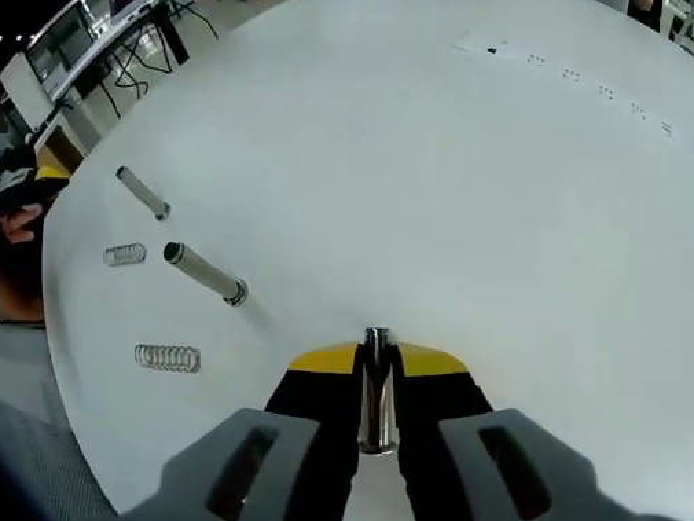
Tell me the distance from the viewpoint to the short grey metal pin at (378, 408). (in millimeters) 113 mm
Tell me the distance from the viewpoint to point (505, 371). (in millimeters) 114 mm
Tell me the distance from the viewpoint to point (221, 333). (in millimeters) 151 mm
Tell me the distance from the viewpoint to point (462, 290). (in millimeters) 137 mm
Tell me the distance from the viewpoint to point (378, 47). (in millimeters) 278 mm
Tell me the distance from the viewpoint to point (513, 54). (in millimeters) 237 mm
